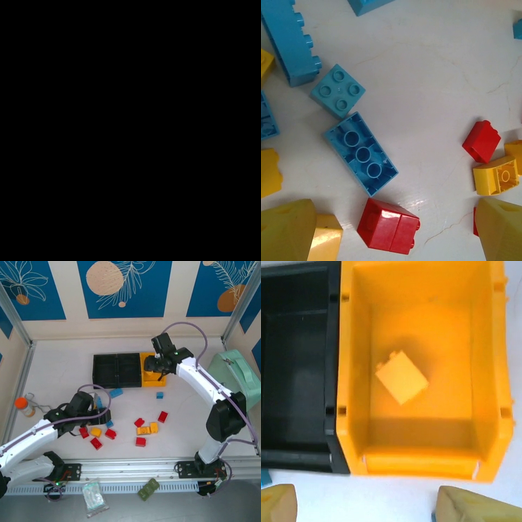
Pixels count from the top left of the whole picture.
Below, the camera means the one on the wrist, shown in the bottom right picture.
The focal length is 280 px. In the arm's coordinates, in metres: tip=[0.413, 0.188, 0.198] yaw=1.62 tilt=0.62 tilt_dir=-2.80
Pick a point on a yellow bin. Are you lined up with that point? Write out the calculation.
Yellow bin: at (495, 372)
Spot straight below the gripper: (399, 460)
Gap right in the picture: about 0.069 m
Gap up in the picture: about 0.064 m
Picture right, in the arm's axes = (cos(yaw), sin(yaw)) = (cos(1.62), sin(1.62)) = (-0.049, 0.999)
Picture up, in the arm's axes = (-sin(yaw), cos(yaw)) = (-0.999, -0.049)
Move = gap right * picture right + gap up * picture up = 0.069 * (-0.049, 0.999) + 0.064 * (-0.999, -0.049) = (-0.067, 0.066) m
Goal = tip + move = (0.413, 0.188) + (-0.067, 0.066) = (0.346, 0.254) m
Length of the move = sqrt((-0.067)^2 + 0.066^2) = 0.094 m
Lined up (within 0.02 m)? 0.094 >= 0.02, so no
